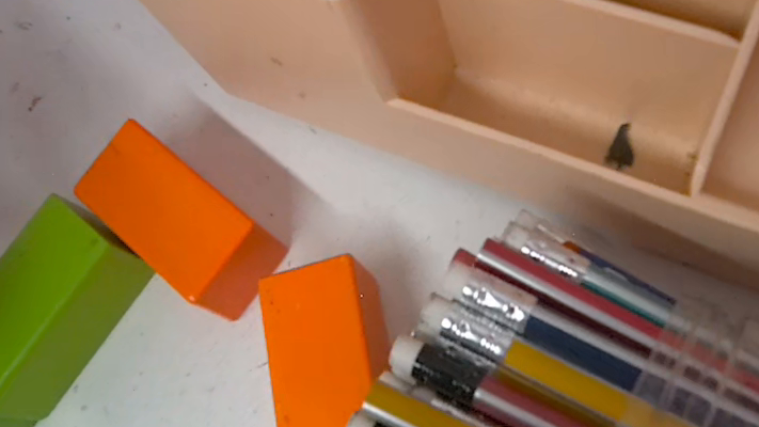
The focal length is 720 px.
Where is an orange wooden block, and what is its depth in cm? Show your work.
Pixel: (165, 211)
Edge pixels: (146, 262), (210, 186)
Size in the image = sqrt((210 - 146)^2 + (262 - 186)^2) = 99 px
Real size ≈ 2.9 cm
Depth = focal length * real size / size in the image = 720 * 2.9 / 99 = 21.1 cm
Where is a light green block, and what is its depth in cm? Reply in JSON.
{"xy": [66, 282], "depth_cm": 22.3}
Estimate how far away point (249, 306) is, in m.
0.241
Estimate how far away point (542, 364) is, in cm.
14.2
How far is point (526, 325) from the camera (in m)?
0.146
